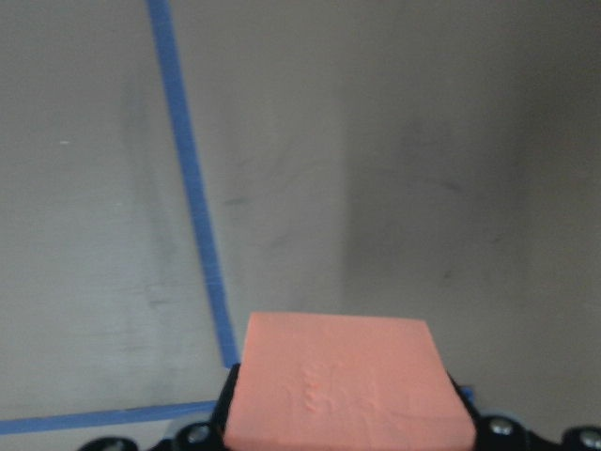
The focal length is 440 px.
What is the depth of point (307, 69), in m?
0.208
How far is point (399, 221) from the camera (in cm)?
22.6
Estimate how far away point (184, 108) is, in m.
0.214
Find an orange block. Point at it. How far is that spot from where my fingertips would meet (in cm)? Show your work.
Where the fingertips would meet: pixel (334, 384), depth ≈ 16.0 cm
Orange block: pixel (331, 382), depth ≈ 11.9 cm
Ahead = object depth − fingertip depth = 11.9 − 16.0 = -4.1 cm
Right of the fingertips ≈ -0.4 cm
Down from the fingertips ≈ -1.5 cm
Straight-line distance = √(ahead² + right² + down²) = √((-4.1)² + (-0.4)² + (-1.5)²) = 4.4 cm
